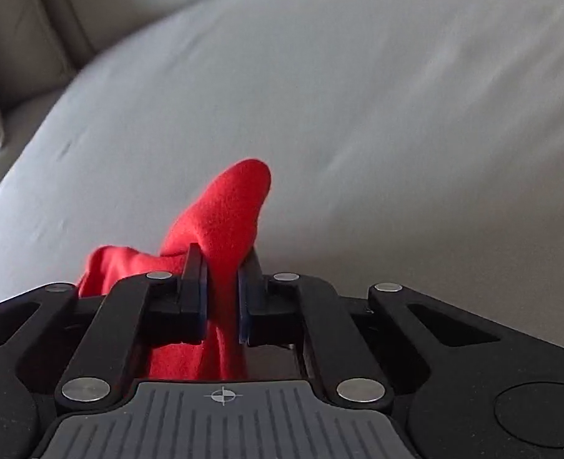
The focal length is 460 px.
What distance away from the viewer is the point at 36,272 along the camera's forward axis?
35.3cm

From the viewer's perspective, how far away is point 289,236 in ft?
0.78

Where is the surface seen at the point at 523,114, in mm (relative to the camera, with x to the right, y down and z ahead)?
(118, -50, 198)

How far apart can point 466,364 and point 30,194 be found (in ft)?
1.67

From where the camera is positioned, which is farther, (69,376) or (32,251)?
(32,251)

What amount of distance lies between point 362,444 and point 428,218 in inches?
6.27

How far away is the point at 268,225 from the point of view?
0.826 ft

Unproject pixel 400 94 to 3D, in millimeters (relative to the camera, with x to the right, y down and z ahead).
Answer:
(69, -75, 253)

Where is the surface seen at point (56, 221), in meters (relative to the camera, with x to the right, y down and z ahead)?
(-0.204, -0.002, 0.391)

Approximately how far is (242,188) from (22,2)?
2.501 ft

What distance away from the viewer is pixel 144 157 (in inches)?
14.57

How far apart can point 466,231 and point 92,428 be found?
169mm

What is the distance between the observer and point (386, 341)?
0.286ft

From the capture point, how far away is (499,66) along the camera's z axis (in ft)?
0.72

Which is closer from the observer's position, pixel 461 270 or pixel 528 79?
pixel 461 270

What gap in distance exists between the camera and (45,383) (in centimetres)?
7.1

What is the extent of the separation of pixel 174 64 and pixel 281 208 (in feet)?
0.89

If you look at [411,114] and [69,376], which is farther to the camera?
[411,114]

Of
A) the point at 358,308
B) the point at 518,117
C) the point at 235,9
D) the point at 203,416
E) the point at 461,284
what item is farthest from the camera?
the point at 235,9

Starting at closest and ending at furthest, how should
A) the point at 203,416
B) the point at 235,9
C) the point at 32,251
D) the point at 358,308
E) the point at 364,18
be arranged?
the point at 203,416
the point at 358,308
the point at 364,18
the point at 32,251
the point at 235,9

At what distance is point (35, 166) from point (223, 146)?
0.33 meters

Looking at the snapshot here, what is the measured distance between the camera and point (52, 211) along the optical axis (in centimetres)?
40.9

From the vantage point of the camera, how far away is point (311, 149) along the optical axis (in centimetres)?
26.9
